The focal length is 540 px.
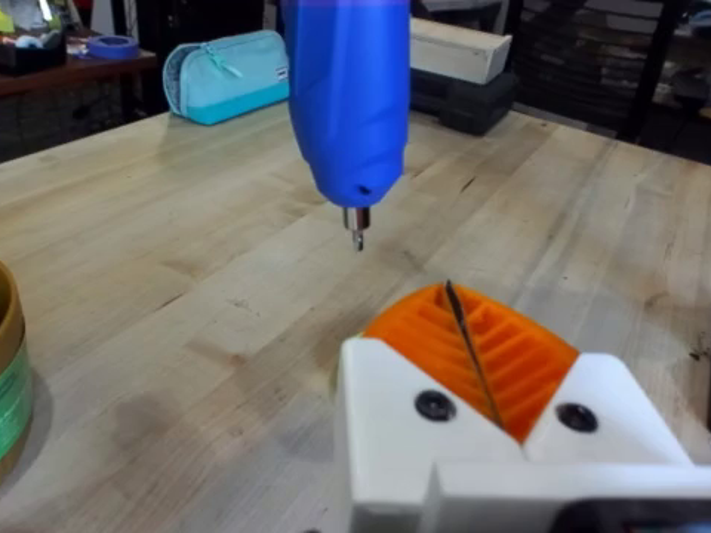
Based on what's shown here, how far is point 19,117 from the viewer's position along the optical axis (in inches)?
93.91

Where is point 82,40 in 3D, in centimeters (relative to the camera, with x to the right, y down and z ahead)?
(-71.0, -58.7, 136.0)

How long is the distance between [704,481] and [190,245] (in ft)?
1.530

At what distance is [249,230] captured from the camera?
539mm

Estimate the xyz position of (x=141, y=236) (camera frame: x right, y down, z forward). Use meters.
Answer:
(-0.205, -0.029, 0.503)

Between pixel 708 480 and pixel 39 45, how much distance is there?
1405 mm

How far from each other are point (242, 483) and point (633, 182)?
2.240ft

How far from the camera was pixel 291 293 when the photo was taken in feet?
1.516

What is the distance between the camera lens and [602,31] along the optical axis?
5.058ft

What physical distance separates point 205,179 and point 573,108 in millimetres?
1359

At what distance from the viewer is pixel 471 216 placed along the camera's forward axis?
628 mm

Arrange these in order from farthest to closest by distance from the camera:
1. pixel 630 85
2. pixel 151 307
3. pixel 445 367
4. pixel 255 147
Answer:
pixel 630 85
pixel 255 147
pixel 151 307
pixel 445 367

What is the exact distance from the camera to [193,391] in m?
0.357

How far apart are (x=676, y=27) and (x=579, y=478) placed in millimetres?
1705

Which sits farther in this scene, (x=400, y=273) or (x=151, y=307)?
(x=400, y=273)

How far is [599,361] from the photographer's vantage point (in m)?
0.133

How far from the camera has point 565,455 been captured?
0.106 m

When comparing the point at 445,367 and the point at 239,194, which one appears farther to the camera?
the point at 239,194

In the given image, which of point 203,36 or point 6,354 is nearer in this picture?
point 6,354

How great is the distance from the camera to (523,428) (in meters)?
0.116

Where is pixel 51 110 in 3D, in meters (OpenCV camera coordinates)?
(-1.457, -0.748, 2.492)

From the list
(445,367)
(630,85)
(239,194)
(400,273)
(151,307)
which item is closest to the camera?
(445,367)

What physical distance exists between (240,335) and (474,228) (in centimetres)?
30.9
